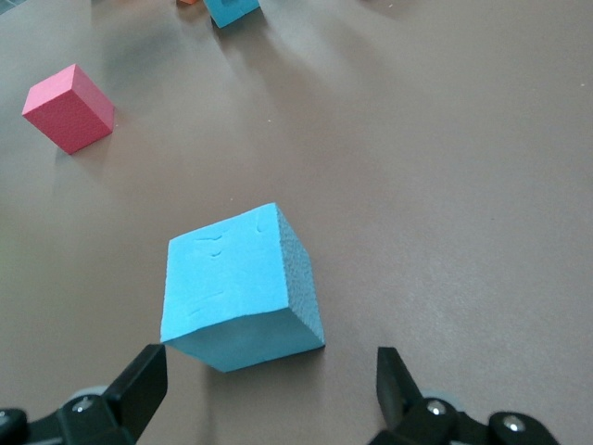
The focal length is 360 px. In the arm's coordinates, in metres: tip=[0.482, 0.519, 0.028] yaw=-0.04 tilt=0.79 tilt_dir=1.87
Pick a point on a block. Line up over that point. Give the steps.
Block: pixel (241, 288)
Spot straight below the gripper: (301, 373)
Offset right in the image ~ -0.009 m
Offset up in the image ~ 0.026 m
Image right, in the arm's axes = (cos(yaw), sin(yaw)) = (cos(-0.04), sin(-0.04)) = (0.999, -0.040)
Image up, in the arm's axes = (-sin(yaw), cos(yaw)) = (0.040, 0.999)
Move = offset right * image right + offset up * image up = -0.009 * (0.999, -0.040) + 0.026 * (0.040, 0.999) = (-0.008, 0.026) m
New position = tip + move = (0.482, 0.519) + (-0.008, 0.026) = (0.474, 0.545) m
Length of the move = sqrt((-0.008)**2 + 0.026**2) = 0.027 m
Already lined up (within 0.02 m)? 0.027 >= 0.02, so no
